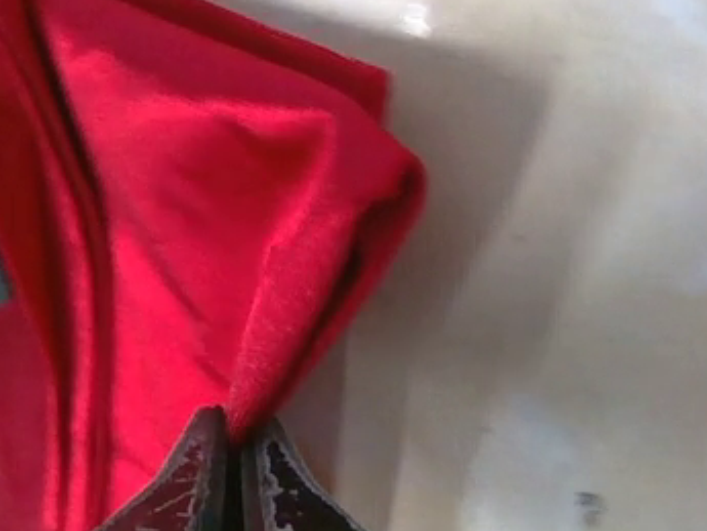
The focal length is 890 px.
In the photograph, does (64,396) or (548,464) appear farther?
(64,396)

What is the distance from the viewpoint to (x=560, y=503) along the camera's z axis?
13.6 cm

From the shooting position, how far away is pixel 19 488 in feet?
0.708

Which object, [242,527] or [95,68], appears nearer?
[242,527]

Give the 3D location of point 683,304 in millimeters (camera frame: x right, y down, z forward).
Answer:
(42, 5, 118)

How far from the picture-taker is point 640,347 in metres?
0.123

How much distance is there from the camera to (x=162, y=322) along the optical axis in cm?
16.7

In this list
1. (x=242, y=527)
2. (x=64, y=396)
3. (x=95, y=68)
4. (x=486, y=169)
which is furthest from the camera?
(x=64, y=396)

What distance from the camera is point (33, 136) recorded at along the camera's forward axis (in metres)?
0.170

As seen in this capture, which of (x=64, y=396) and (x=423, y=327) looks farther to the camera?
(x=64, y=396)

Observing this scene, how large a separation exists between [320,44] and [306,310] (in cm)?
4.2

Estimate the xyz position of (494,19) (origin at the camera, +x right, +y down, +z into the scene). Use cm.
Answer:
(1.9, -3.3, 12.3)

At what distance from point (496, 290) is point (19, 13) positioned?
10.3 centimetres

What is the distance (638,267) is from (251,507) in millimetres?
59

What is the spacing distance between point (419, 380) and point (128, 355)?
0.210ft

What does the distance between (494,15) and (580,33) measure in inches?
0.48

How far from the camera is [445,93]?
5.11 inches

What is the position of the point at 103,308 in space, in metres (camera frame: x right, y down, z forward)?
(-0.051, 0.009, 0.177)

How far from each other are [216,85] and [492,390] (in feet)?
0.210

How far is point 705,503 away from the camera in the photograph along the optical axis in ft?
0.403

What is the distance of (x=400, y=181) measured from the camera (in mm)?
131

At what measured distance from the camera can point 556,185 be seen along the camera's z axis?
0.124m

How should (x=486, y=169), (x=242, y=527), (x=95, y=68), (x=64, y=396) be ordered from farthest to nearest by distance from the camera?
(x=64, y=396), (x=95, y=68), (x=486, y=169), (x=242, y=527)
